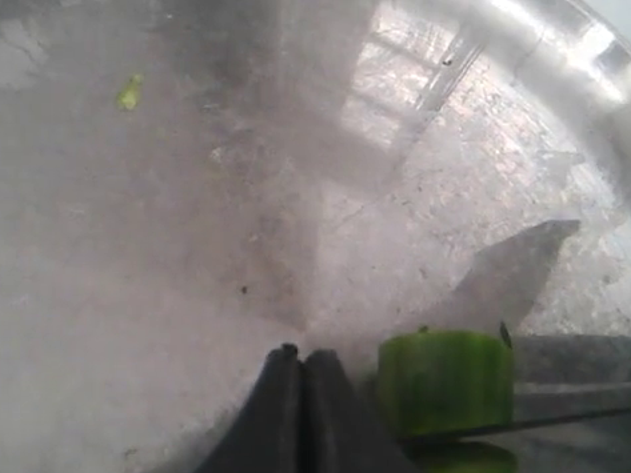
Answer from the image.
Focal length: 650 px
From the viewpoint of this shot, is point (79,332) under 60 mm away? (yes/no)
No.

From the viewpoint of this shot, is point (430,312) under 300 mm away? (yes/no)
Yes.

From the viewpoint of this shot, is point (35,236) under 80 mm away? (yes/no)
No.

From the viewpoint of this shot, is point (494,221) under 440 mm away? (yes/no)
Yes.

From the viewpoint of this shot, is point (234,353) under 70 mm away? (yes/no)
No.

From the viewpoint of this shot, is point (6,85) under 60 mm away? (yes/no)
No.

